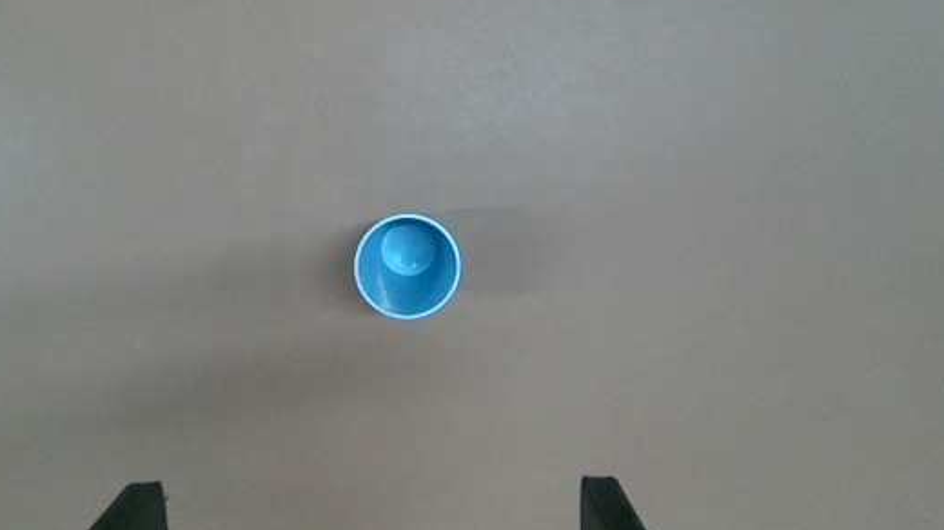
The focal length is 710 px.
end effector tip to the cup near (405, 258) distance:
44.3cm
